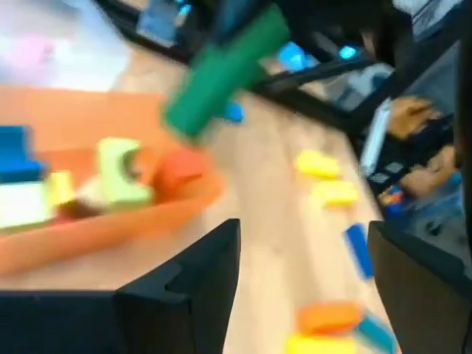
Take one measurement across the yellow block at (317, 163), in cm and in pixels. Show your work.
True size ~ 7.5 cm
Edge pixels: (296, 158), (339, 169)
Size in the image = sqrt((339 - 296)**2 + (169 - 158)**2) = 44 px
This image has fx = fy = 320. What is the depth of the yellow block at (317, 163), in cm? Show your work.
Depth = focal length * true size / size in the image = 320 * 7.5 / 44 = 54.5 cm
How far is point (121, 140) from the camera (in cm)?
27.1
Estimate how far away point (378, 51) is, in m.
0.217
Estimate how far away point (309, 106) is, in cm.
64.2
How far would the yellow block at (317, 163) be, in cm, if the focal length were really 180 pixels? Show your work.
Depth = focal length * true size / size in the image = 180 * 7.5 / 44 = 30.7 cm
